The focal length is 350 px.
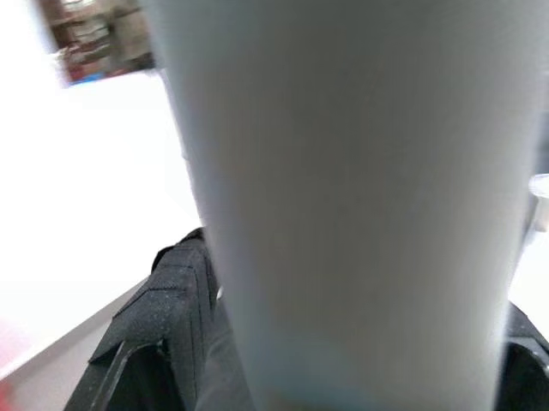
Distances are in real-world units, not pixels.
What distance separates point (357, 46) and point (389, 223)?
2.2 cm

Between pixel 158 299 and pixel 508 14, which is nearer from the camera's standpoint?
pixel 508 14

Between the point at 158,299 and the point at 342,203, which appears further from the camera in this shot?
the point at 158,299

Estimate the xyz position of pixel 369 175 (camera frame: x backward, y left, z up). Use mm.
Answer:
(-41, -11, 3)

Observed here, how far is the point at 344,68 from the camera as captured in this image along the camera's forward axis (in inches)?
1.43

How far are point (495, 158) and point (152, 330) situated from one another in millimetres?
60

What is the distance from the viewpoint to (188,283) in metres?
0.072

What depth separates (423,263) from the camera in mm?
47

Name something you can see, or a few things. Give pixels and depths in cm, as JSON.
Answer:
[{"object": "leg", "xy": [343, 198], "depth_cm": 4.3}]

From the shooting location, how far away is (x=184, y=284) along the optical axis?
71 mm

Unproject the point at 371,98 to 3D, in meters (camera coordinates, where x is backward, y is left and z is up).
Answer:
(-0.038, -0.010, 0.011)

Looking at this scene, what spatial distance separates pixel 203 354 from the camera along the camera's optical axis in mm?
73

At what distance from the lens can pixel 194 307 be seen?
0.071 meters

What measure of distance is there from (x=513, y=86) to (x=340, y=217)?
2.5 centimetres

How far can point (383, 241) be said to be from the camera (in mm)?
45

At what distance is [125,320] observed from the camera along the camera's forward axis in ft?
0.204
